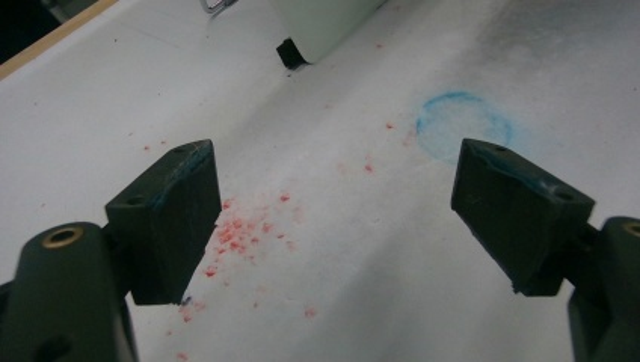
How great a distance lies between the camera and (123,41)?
310 mm

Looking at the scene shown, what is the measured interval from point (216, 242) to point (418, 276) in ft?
0.325

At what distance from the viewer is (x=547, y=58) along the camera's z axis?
18.3 centimetres

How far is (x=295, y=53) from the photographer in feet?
0.726

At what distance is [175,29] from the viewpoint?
0.299m

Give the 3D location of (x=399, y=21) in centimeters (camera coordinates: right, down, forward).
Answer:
(5.6, -11.3, 23.0)

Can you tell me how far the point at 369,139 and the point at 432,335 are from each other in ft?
0.330

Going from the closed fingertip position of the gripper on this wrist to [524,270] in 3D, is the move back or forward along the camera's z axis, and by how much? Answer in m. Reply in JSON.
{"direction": "back", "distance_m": 0.028}

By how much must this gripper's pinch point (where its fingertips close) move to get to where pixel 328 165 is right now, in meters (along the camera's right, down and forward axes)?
(0.000, -0.004, 0.069)

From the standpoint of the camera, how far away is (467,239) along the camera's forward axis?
14.0 centimetres

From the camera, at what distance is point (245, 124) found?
0.209 meters

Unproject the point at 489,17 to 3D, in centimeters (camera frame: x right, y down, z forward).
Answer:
(11.0, -10.7, 21.2)

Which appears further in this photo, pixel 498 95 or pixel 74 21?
pixel 74 21

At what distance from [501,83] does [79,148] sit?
28.1cm

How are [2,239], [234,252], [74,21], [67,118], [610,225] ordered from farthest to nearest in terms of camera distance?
1. [74,21]
2. [67,118]
3. [2,239]
4. [234,252]
5. [610,225]

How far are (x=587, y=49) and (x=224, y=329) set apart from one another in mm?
237

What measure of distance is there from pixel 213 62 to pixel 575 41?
9.42 inches

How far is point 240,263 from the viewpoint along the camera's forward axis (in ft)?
0.516

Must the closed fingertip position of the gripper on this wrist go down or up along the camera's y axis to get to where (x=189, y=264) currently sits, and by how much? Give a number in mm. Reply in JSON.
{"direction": "down", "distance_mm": 27}

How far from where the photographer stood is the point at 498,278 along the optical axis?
0.129 meters

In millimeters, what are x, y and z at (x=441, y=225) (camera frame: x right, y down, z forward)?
(54, 20, 145)

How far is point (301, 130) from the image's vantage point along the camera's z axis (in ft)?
0.641

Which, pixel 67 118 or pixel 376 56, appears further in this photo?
pixel 67 118

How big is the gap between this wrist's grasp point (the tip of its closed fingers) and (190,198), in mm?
45

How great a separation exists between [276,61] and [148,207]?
19.2cm

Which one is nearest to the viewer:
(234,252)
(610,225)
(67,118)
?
(610,225)

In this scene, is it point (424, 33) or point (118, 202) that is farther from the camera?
point (424, 33)
